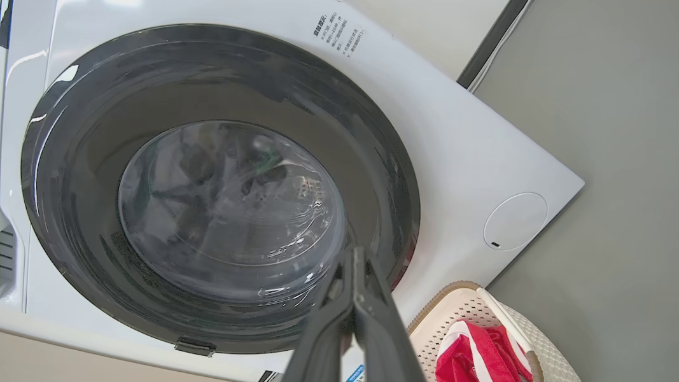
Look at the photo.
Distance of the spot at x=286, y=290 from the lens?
Close to 52.0 cm.
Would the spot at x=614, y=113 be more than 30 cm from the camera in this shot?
yes
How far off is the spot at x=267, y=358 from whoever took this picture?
Maybe 59.4 cm.
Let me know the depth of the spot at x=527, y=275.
The spot at x=527, y=275 sits about 53.3 cm away.
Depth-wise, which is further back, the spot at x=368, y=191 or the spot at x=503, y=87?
The spot at x=503, y=87 is the farther one.
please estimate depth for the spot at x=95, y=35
The camera is 34.9 cm from the spot at x=95, y=35.
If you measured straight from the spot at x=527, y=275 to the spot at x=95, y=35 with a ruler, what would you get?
Around 69.4 cm, point to point.
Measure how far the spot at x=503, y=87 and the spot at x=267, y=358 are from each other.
Approximately 87.6 cm.
